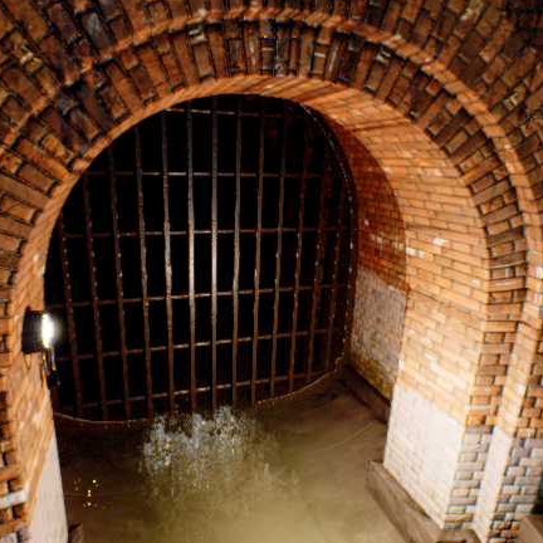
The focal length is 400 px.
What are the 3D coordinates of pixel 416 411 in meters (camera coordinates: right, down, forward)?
(1.37, 1.35, 3.94)

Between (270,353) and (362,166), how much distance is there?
2900 mm

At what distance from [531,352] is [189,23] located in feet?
10.4

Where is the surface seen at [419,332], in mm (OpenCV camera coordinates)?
(1357, 572, 3842)

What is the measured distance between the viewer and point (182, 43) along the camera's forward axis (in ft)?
6.75

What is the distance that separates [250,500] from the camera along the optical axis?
15.0ft

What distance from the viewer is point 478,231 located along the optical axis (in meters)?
3.00

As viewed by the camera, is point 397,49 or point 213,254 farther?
point 213,254

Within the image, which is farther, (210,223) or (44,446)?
(210,223)

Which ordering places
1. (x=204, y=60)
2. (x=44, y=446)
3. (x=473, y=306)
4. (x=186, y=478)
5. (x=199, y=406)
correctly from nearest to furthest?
(x=204, y=60)
(x=44, y=446)
(x=473, y=306)
(x=186, y=478)
(x=199, y=406)

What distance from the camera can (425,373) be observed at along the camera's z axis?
3.80 meters

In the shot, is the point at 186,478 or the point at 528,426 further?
the point at 186,478

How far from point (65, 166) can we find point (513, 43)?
8.55 feet

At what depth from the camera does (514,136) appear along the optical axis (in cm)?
265

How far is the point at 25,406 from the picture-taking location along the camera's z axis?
7.73 ft

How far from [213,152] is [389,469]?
4.10 metres

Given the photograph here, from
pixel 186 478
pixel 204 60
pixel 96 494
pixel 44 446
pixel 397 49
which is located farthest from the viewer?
pixel 186 478

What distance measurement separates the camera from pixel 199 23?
81.1 inches

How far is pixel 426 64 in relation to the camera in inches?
98.3

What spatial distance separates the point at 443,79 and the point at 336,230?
328cm

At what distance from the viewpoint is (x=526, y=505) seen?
352 centimetres

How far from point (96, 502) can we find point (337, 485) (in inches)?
106

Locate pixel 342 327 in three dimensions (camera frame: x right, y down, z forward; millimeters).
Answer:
(1065, 867, 6261)
